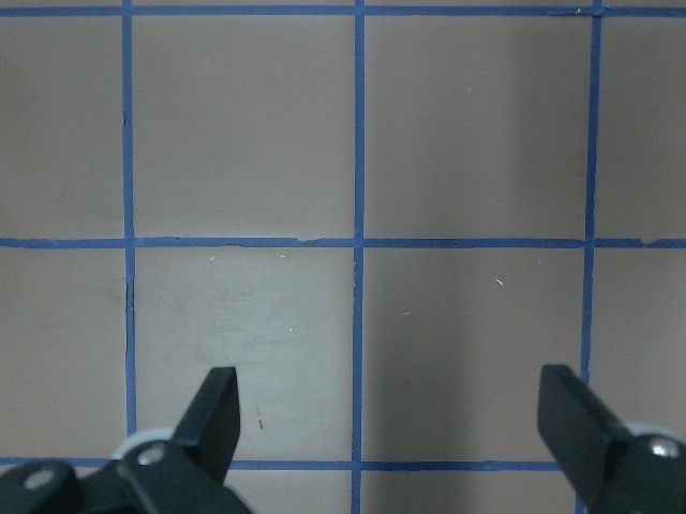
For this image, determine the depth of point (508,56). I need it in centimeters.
Approx. 51.2 centimeters
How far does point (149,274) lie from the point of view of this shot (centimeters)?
Approx. 52.6 centimeters
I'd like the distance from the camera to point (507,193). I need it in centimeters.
Approx. 51.9 centimeters
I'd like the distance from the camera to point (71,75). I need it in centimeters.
Approx. 51.6 centimeters
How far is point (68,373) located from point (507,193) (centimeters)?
Approx. 50.0 centimeters
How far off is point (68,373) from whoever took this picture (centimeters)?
Approx. 53.1 centimeters
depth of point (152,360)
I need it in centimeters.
Approx. 53.0 centimeters
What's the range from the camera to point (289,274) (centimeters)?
Approx. 52.5 centimeters
